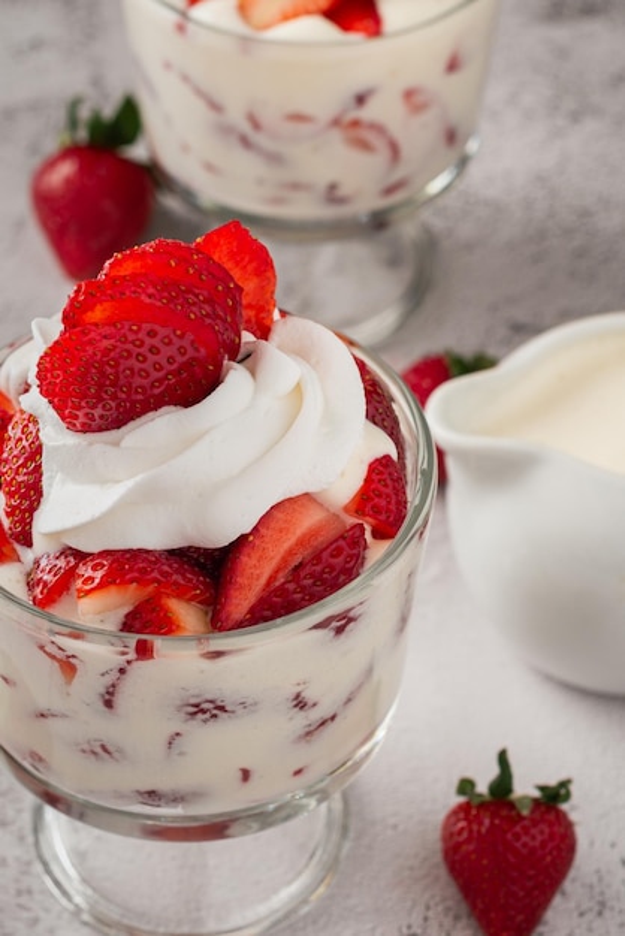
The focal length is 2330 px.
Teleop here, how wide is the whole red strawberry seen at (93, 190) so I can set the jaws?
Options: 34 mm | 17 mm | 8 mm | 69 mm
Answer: 34 mm
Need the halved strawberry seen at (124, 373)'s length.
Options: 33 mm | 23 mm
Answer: 33 mm
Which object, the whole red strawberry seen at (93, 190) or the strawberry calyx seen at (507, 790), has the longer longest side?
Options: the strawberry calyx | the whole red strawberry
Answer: the whole red strawberry
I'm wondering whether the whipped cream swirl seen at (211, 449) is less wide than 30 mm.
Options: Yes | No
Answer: No
